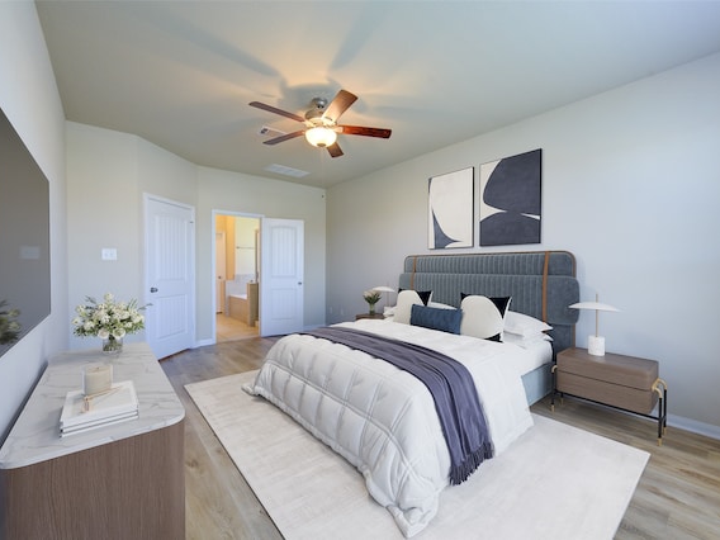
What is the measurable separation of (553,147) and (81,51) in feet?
13.6

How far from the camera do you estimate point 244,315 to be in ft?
24.0

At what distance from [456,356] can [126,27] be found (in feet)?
10.6

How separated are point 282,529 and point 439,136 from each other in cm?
395

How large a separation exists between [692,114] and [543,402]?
2.73 m

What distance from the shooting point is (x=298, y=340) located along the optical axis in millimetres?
2966

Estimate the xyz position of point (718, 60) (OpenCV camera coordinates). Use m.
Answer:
(2.73, -1.60, 2.32)

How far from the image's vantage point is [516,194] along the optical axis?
350 centimetres

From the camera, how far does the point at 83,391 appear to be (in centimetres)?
151

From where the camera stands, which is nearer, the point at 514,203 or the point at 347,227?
the point at 514,203

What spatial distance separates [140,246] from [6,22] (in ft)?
9.79

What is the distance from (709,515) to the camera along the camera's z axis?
1.63 m

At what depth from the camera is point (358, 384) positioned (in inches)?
85.4

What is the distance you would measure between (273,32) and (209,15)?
0.39m

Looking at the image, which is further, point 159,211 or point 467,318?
point 159,211

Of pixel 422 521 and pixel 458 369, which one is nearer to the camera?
pixel 422 521

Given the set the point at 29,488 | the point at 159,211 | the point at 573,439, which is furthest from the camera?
the point at 159,211

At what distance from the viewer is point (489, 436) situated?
6.88ft

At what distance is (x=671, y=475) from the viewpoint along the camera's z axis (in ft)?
6.34

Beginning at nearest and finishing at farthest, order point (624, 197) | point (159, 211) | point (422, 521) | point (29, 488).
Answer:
point (29, 488)
point (422, 521)
point (624, 197)
point (159, 211)

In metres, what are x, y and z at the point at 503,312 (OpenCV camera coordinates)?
(1.43, 0.42, 3.11)

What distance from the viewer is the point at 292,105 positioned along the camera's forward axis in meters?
3.16

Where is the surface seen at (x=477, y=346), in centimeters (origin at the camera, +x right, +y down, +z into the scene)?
(98, 64, 262)
